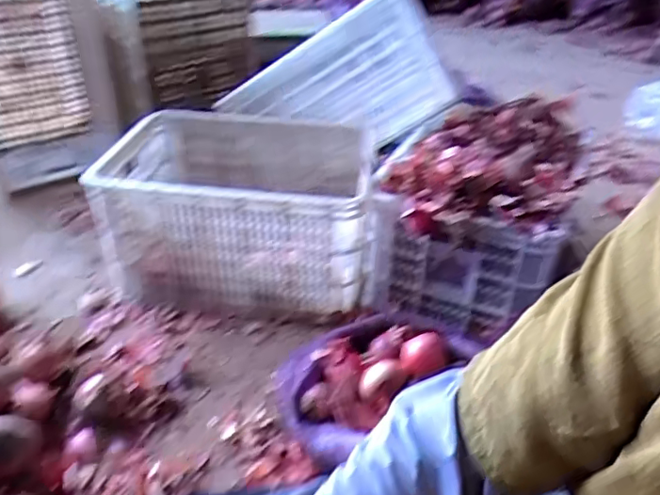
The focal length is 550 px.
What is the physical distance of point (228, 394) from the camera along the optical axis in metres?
0.974

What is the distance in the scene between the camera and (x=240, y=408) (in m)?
0.952

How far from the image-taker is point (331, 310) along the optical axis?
44.87 inches

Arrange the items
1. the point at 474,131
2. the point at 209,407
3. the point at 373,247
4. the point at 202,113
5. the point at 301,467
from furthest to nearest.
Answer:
the point at 202,113
the point at 474,131
the point at 373,247
the point at 209,407
the point at 301,467

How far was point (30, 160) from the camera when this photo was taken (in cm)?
174.8

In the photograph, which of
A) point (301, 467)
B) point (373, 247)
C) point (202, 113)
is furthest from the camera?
point (202, 113)

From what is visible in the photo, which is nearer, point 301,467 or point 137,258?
point 301,467

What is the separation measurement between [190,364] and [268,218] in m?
0.306

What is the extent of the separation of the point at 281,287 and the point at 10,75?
1.385 m

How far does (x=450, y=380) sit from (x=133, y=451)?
0.713 metres

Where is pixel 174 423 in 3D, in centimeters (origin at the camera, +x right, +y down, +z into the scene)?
(-26.3, 29.7, 92.8)

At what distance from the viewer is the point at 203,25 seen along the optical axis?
146.0 centimetres

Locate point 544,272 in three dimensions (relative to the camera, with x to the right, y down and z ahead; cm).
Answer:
(37.3, 4.3, 95.3)

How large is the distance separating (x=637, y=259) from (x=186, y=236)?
0.931 metres

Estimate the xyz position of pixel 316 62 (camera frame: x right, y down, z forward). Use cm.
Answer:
(-3.2, -44.4, 131.7)

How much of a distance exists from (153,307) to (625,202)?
129.7cm

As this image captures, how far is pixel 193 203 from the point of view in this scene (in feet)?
3.327

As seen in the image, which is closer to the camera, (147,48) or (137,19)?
(137,19)

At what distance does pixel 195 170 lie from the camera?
134.5 centimetres

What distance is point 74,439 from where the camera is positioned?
34.60 inches

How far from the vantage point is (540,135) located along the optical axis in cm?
112.9

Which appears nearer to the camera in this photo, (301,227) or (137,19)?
(301,227)

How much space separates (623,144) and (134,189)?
4.946ft
